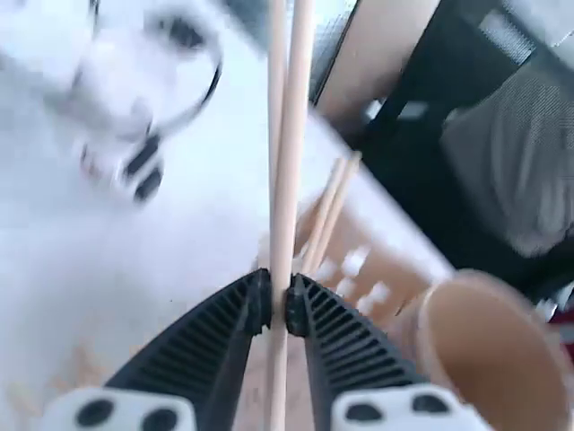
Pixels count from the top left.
Need depth of pixel column 385, row 197 from the camera. (Unit: m) Just the number.
Answer:
0.504
In this picture, how far from the camera is pixel column 515, row 262? (Unit: m) Just the number.
Answer:
0.671
What depth does the camera see pixel column 9, row 171 at? (Unit: m) Just the number.
Answer:
0.319
Farther one, pixel column 125, row 388 or pixel column 206, row 225?
Answer:
pixel column 206, row 225
Estimate depth: pixel column 447, row 350. (Unit: m) Just the number.
Answer:
0.227
depth from camera for pixel column 17, row 89
(Unit: m) Just the number.
Answer:
0.361
Find the real distance, not the image one, between pixel column 515, row 262 and pixel column 206, row 225. (Unit: m) Just the number.
Answer:
0.540
Using depth, how far is pixel column 385, row 197 from pixel column 9, row 171? (Unit: m) Just the number.
Answer:
0.385
